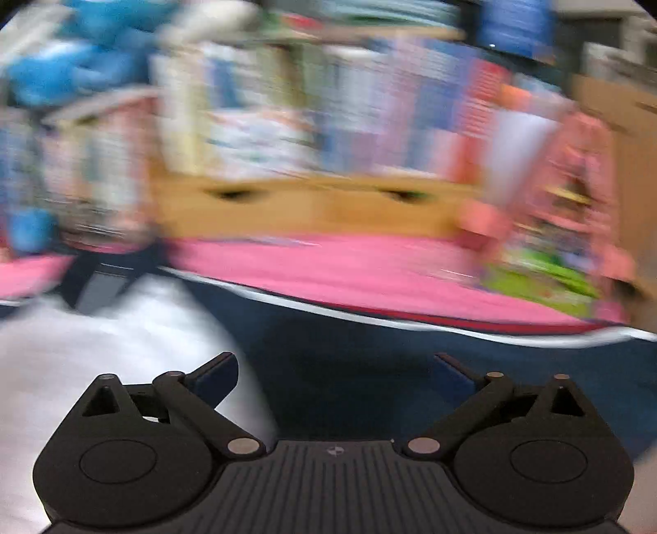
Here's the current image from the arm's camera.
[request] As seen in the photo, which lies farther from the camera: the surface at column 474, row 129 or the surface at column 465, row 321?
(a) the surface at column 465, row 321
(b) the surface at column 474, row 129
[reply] b
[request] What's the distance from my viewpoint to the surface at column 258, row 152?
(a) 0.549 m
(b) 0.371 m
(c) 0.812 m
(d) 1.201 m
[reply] b
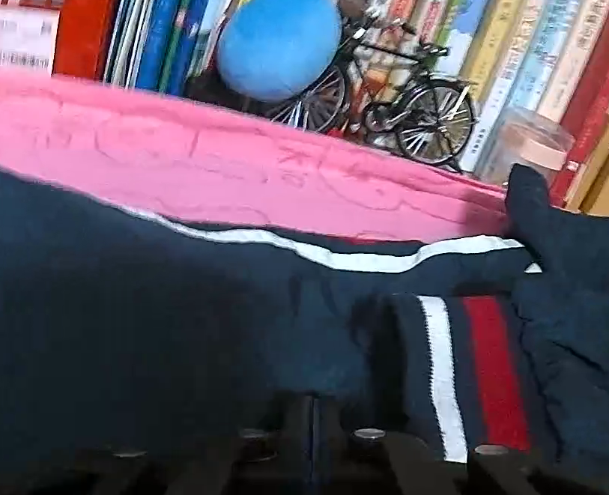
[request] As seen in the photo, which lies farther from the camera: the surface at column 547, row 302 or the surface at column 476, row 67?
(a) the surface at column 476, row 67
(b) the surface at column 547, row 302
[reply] a
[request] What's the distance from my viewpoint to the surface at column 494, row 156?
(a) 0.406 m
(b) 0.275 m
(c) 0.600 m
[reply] a
